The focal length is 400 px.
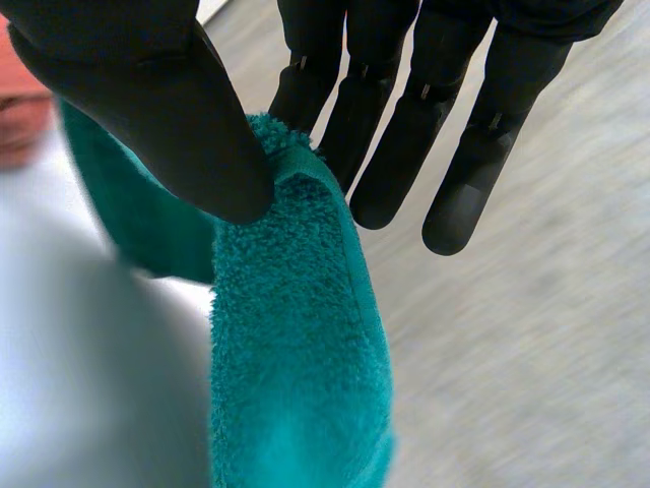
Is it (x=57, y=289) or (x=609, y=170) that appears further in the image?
(x=609, y=170)

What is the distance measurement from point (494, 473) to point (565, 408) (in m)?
0.122

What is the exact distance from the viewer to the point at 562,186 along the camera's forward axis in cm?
54.8

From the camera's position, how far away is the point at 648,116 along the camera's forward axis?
531 mm

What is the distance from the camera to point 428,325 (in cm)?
56.7

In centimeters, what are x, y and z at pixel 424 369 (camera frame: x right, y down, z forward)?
(14.3, 18.0, 55.7)

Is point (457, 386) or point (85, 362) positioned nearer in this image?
point (85, 362)

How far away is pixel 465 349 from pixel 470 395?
0.061m

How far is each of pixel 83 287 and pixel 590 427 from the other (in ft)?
1.983

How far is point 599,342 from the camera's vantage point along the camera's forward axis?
49.7 cm

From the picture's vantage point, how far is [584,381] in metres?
0.494

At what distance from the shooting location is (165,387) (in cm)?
39.8

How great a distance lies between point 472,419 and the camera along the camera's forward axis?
1.727ft

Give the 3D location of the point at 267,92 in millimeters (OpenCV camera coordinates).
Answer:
(-98, -272, 731)

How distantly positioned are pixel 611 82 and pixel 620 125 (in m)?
0.065

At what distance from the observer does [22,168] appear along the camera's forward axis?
45.6 centimetres

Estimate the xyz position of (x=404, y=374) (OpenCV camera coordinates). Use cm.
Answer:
(11.7, 18.9, 56.3)

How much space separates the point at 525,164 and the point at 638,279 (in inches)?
7.99

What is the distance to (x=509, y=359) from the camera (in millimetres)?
527

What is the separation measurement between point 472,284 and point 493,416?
17.4cm
